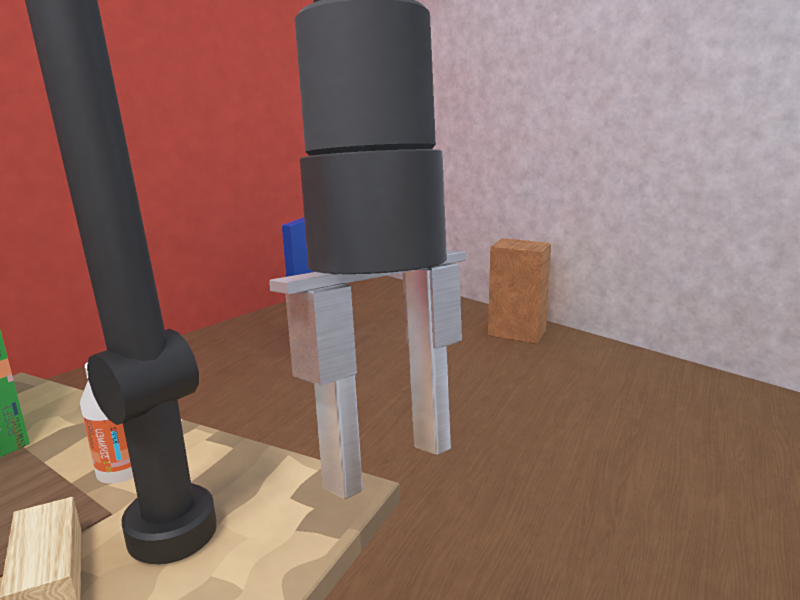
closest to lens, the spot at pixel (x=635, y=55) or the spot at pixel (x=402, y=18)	The spot at pixel (x=402, y=18).
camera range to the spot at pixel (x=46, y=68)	1.5 ft.
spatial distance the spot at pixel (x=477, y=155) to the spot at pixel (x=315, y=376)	10.7 ft.
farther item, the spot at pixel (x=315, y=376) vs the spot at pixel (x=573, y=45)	The spot at pixel (x=573, y=45).
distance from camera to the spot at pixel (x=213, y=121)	10.5 ft.
